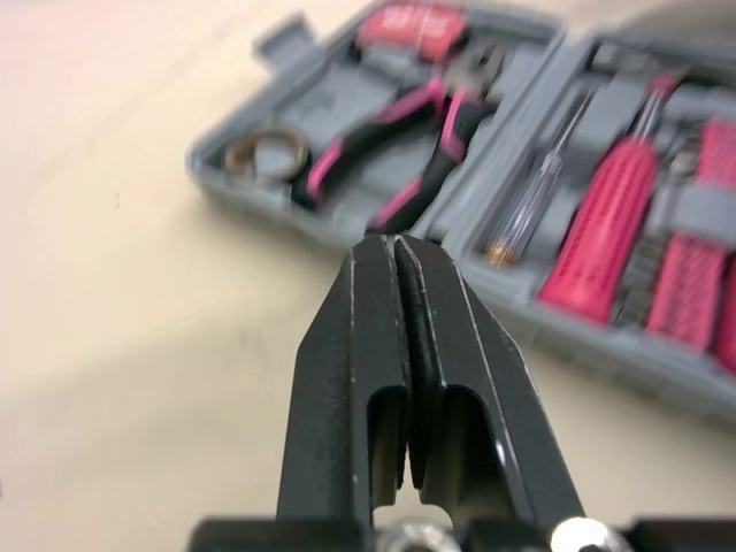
Query: Say the depth of the tool case at (230, 171). In m, please. Digits only.
Result: 0.218
Query: Say the depth of the surface at (694, 140). In m, please. Digits only.
Result: 0.200
Query: Say the depth of the surface at (529, 285). In m, please. Digits only.
Result: 0.159
Query: Say the depth of the surface at (677, 61). In m, please. Digits only.
Result: 0.234
Query: Say the depth of the surface at (369, 160). In m, please. Digits only.
Result: 0.216
Query: Say the depth of the surface at (664, 270). In m, please. Digits only.
Result: 0.153
Query: Along the viewing direction, how far away is the surface at (468, 202)? In m, please. Digits only.
Result: 0.183
Query: If you measured straight from the tool case at (230, 171) to the surface at (664, 270) with a ruler, what would you get? In m, please. Digits only.
Result: 0.186
